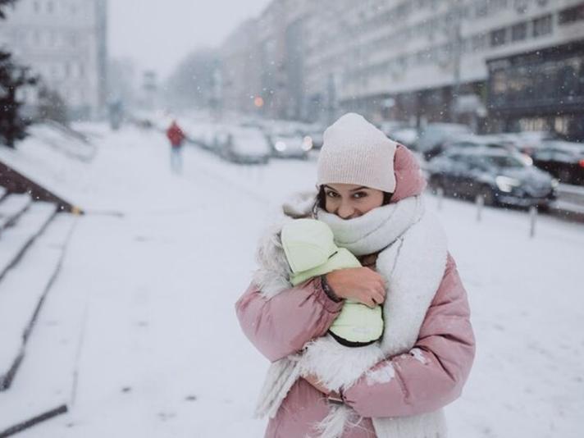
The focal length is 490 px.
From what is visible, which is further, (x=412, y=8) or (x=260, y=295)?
(x=412, y=8)

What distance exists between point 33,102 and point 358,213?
44.7 metres

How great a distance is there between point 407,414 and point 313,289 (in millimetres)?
488

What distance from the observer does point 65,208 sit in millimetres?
10655

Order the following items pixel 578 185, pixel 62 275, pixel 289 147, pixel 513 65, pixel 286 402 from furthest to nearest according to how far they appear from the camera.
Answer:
pixel 513 65 > pixel 289 147 > pixel 578 185 > pixel 62 275 > pixel 286 402

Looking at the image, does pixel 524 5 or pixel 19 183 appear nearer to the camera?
pixel 19 183

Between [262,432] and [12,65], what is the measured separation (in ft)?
39.6

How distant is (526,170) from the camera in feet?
46.7

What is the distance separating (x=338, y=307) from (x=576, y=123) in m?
38.6

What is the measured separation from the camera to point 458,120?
48.8 meters

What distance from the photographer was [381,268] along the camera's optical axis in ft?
5.31

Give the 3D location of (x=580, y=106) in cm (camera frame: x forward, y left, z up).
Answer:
(3344, -1958, 766)

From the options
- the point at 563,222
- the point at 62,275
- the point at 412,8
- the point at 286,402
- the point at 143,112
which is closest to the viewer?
the point at 286,402

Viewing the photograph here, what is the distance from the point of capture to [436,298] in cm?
161

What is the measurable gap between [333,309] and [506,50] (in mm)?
48114

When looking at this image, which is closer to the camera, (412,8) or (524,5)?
(524,5)

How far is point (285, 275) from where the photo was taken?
5.62ft

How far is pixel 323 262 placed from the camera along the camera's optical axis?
1.53 meters

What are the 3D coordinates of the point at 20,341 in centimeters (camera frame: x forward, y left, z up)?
(422, 234, -106)

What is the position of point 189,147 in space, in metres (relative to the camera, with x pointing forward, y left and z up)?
(37.82, 7.95, 5.54)

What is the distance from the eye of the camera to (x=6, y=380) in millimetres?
3780

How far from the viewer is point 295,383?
1830 millimetres

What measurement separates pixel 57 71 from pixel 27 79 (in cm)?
7057
